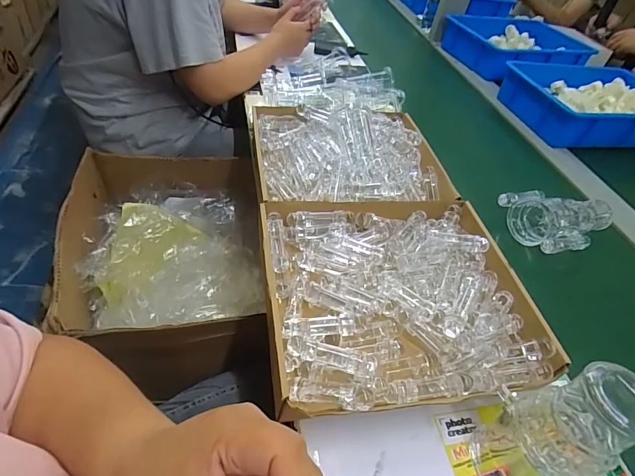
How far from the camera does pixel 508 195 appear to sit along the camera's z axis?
663 millimetres

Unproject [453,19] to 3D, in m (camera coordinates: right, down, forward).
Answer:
(0.439, -0.706, 1.263)

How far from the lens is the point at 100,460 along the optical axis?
0.216 metres

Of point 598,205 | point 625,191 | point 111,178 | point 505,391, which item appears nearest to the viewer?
point 505,391

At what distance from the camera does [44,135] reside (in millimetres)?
1823

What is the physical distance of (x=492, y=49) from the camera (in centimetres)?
111.5

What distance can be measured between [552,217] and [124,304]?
0.753 m

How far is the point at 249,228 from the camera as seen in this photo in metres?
0.901

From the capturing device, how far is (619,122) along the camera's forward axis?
2.858 ft

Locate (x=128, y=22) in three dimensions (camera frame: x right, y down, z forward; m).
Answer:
(-0.343, -0.392, 0.710)

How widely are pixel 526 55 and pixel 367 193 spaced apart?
0.842 meters

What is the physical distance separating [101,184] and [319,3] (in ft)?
2.174

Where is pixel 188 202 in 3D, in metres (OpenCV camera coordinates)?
(-0.285, -0.079, 0.860)

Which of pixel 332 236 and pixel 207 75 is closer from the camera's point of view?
pixel 332 236

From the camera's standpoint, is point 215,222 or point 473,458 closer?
point 473,458

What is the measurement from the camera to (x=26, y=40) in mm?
2206

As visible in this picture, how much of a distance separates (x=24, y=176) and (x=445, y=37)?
1.759 m

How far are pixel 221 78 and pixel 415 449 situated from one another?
2.352ft

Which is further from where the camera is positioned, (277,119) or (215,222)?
(215,222)

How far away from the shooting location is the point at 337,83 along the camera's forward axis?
2.746 ft

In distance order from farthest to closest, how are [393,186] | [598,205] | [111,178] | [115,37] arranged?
[111,178]
[115,37]
[598,205]
[393,186]

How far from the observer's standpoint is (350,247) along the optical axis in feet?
1.690

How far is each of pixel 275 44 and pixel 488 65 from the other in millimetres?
636
